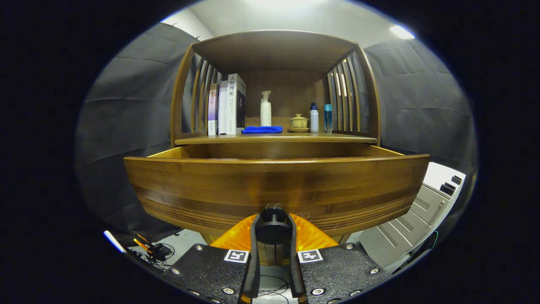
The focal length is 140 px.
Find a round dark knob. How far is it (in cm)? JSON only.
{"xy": [273, 228], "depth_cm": 11.2}
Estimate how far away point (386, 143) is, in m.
0.839
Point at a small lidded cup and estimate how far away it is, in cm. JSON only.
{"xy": [299, 121], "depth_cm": 50.1}
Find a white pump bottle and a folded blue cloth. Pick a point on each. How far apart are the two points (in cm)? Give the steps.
White pump bottle: at (265, 111), depth: about 50.6 cm
Folded blue cloth: at (262, 129), depth: about 48.2 cm
Difference in the image plane: about 9.2 cm
Depth difference = 50.6 - 48.2 = 2.4 cm
Straight-line distance = sqrt(difference in the image plane^2 + depth difference^2) = sqrt(9.2^2 + 2.4^2) = 9.5 cm
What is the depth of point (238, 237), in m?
0.092
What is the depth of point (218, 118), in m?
0.459
